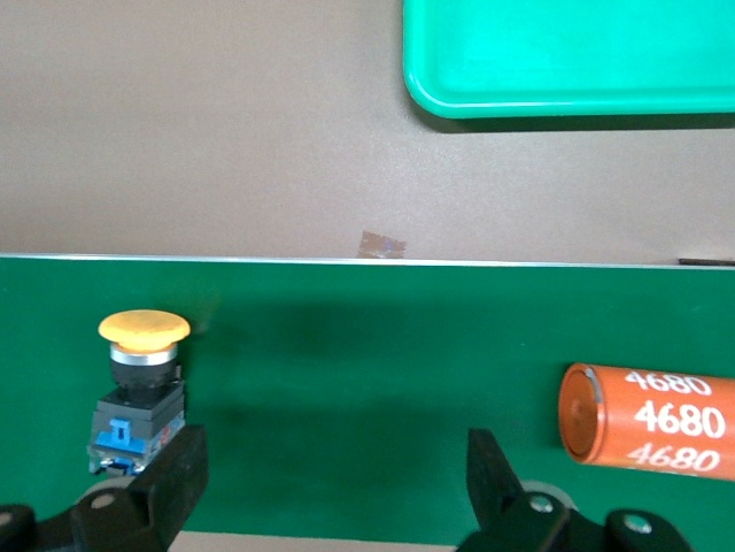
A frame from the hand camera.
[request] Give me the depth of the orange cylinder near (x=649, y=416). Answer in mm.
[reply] 186 mm
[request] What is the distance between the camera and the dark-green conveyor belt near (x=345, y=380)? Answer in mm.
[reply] 227 mm
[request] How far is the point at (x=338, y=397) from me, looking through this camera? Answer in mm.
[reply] 228 mm
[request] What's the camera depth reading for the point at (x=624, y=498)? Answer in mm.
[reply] 225 mm
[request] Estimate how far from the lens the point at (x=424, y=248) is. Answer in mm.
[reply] 289 mm
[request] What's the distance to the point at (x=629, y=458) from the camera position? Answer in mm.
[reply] 189 mm
